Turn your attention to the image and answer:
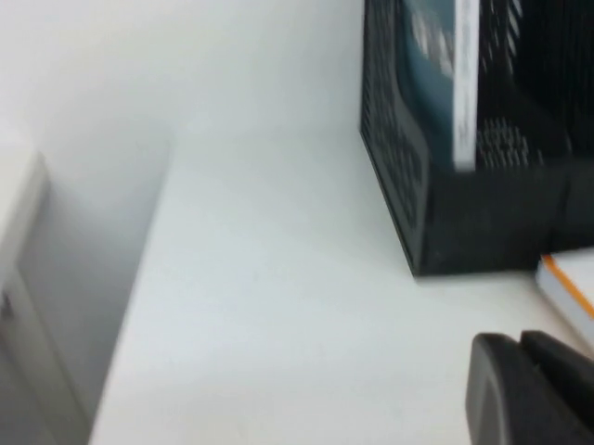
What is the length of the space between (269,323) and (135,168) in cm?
32.4

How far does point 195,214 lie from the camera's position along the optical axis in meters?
0.488

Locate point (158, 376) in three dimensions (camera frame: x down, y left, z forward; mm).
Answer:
(89, 81, 339)

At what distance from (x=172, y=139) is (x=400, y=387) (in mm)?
391

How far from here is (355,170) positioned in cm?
54.4

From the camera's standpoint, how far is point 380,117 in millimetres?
494

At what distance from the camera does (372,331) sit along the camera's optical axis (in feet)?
1.199

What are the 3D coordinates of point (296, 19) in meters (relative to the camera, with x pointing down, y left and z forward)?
(-0.204, -0.003, 0.543)

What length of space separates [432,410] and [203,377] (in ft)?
0.437

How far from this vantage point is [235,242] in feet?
1.484

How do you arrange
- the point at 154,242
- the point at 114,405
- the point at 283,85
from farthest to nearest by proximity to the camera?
the point at 283,85 > the point at 154,242 > the point at 114,405

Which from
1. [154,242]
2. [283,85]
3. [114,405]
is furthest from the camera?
[283,85]

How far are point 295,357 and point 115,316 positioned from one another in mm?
463

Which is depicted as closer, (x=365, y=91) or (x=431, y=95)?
(x=431, y=95)

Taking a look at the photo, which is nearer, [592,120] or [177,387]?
[177,387]

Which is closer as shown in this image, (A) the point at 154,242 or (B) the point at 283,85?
(A) the point at 154,242

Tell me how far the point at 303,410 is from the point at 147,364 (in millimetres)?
103

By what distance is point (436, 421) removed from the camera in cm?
30.8

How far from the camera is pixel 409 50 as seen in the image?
0.437 meters

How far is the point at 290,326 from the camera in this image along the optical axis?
37.1 cm

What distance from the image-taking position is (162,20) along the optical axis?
540mm

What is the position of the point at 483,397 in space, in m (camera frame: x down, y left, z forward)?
(0.030, -0.034, 0.103)

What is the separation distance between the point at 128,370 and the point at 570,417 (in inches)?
12.02
